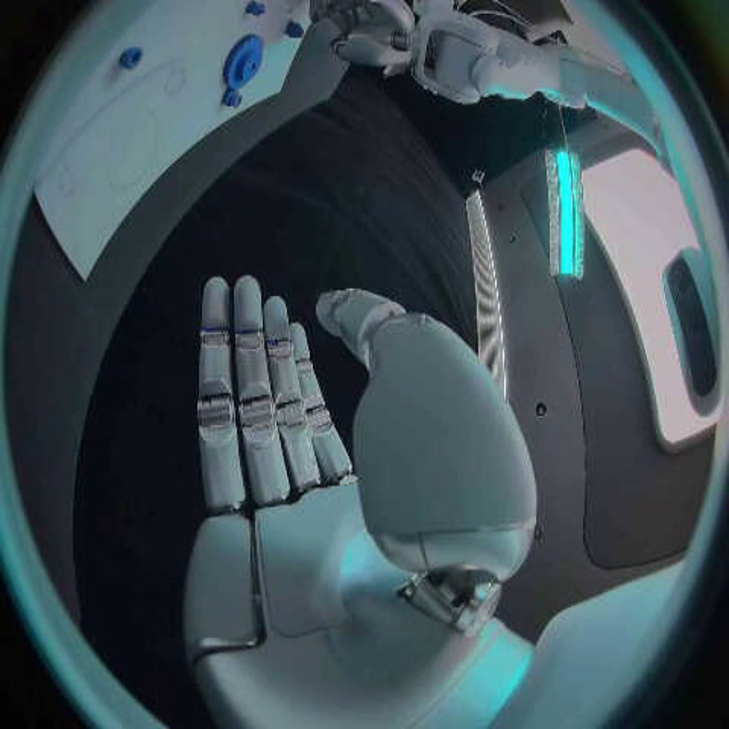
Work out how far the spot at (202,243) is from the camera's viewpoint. 0.243 meters.
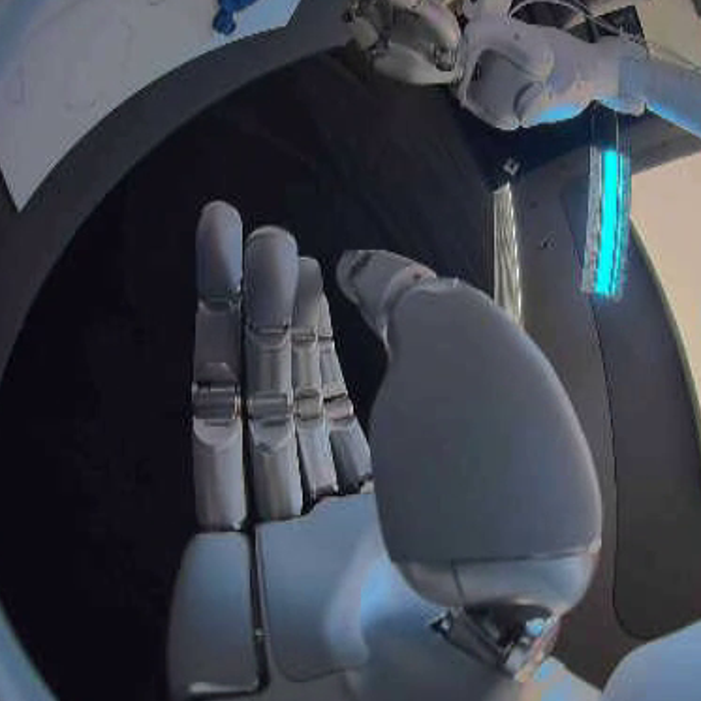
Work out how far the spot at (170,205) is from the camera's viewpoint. 0.258 meters.
